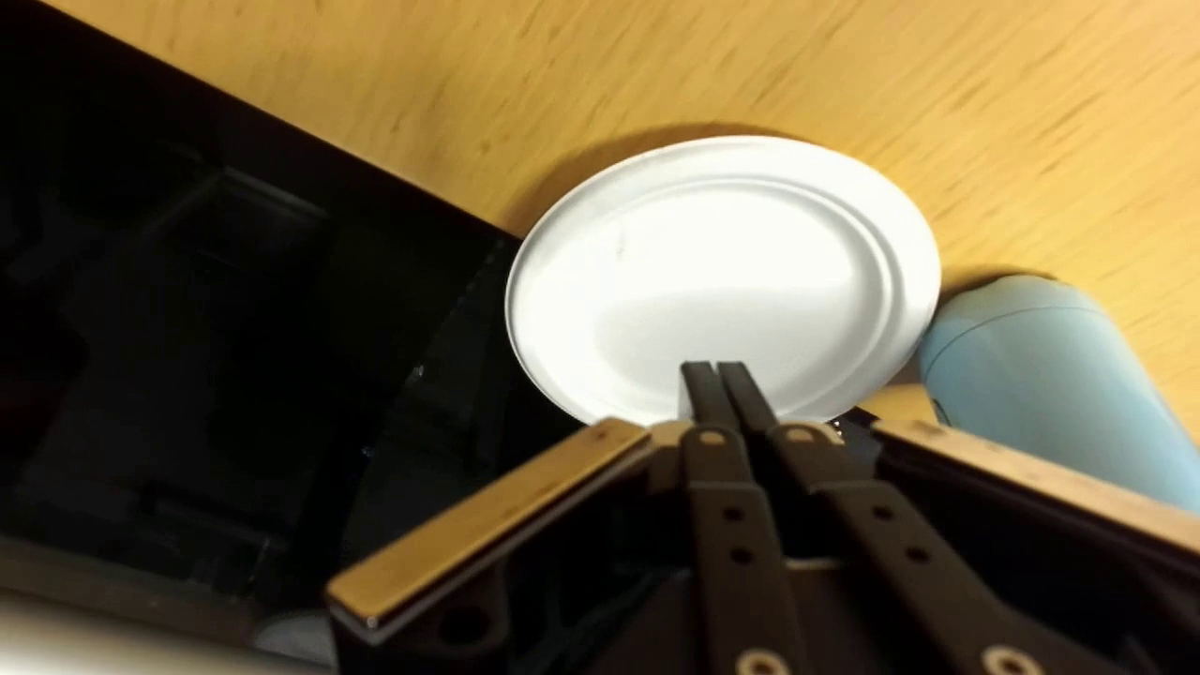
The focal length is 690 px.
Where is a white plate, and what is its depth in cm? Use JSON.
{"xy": [739, 249], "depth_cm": 26.3}
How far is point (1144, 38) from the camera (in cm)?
20.3
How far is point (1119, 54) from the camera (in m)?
0.207
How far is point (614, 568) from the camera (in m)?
0.120
